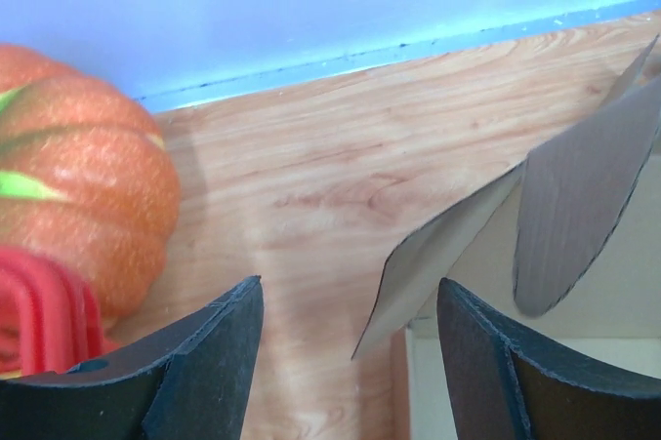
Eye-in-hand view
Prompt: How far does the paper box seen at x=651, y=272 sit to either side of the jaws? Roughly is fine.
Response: right by 192 mm

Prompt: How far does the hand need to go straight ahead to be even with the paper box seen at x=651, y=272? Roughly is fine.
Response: about 71 mm

